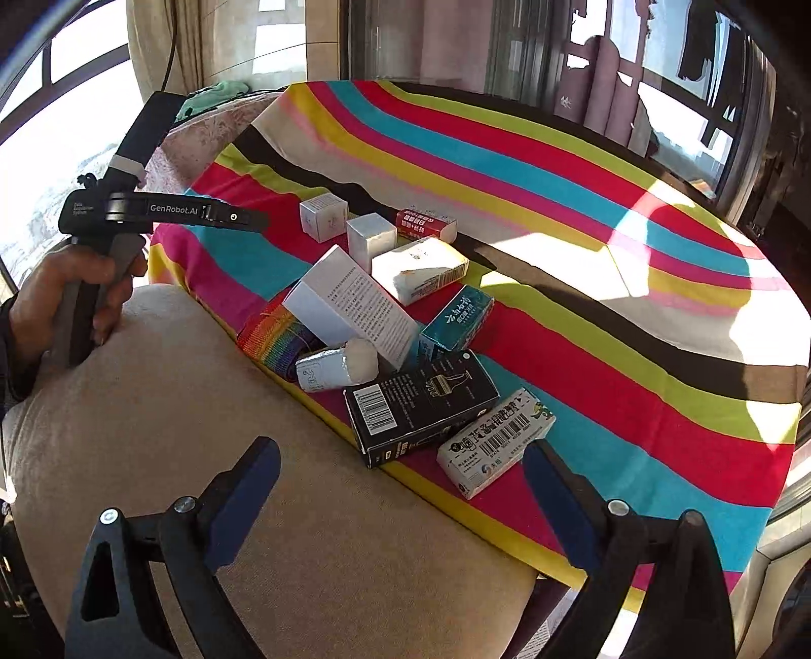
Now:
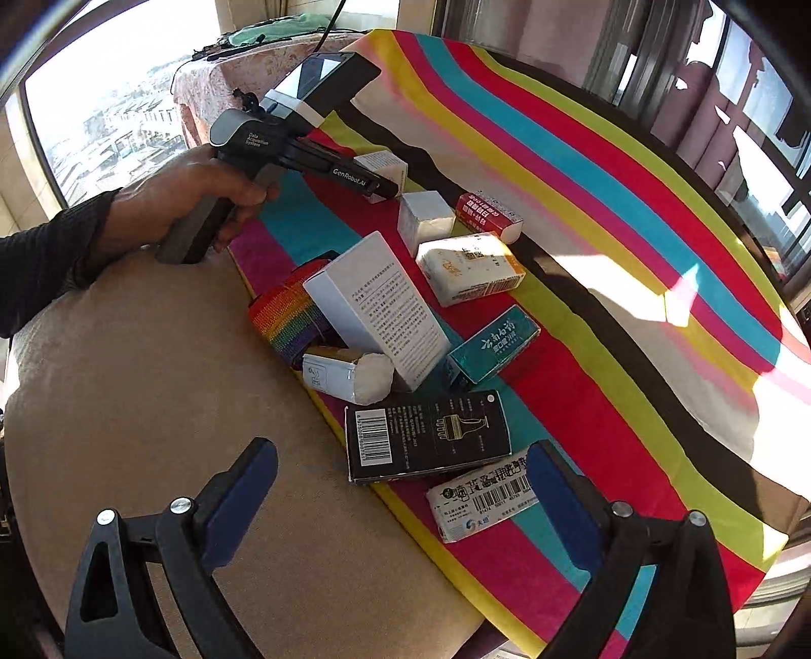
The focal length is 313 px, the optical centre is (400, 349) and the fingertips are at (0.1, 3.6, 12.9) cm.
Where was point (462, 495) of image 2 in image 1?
[469, 445]
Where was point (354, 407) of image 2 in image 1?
[351, 389]
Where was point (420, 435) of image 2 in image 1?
[415, 398]
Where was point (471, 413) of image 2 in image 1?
[453, 370]
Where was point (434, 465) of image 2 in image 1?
[435, 419]
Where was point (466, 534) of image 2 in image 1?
[484, 480]
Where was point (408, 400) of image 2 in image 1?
[396, 374]
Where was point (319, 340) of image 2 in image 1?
[305, 350]
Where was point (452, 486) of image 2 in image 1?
[458, 440]
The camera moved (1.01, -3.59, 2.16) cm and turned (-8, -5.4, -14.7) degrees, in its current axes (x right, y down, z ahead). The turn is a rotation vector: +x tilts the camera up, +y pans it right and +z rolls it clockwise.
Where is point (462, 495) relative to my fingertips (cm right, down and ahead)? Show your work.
In image 1: (469, 445)
Lens distortion: too large to triangulate
Depth ≈ 15.1 cm
Right of the camera ≈ 3.3 cm
Down from the camera ≈ 7.7 cm
From the fingertips = (right, down, depth) - fingertips = (3.3, 7.7, 15.1) - (0.1, 3.6, 12.9) = (3.2, 4.1, 2.2) cm
Between the fingers? no
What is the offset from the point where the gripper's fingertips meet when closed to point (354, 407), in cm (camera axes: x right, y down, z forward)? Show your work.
In image 1: (351, 389)
Lens distortion: small
With the camera's turn undone = (351, 389) rotated by (8, 5.4, 14.7) degrees = (378, 336)
Parallax in y = 336 - 407 = -71 px
Pixels from centre = 336 - 349 = -13 px
Depth = (focal length · move down - pixels from centre · move ahead) / parallax = (313 · (-3.59) - (-13) · 2.16) / (-71) = (-1123.67 - (-28.08)) / (-71) = -1095.59 / (-71) = 15.4 cm
Right of the camera = (x - centre x) · depth / focal length = (354 - 400) · 15.4 / 313 = -2.3 cm
Down from the camera = (y - centre y) · depth / focal length = (407 - 349) · 15.4 / 313 = 2.9 cm
From the fingertips = (right, down, depth) - fingertips = (-2.3, 2.9, 15.4) - (0.1, 3.6, 12.9) = (-2.4, -0.7, 2.5) cm
Between the fingers? no
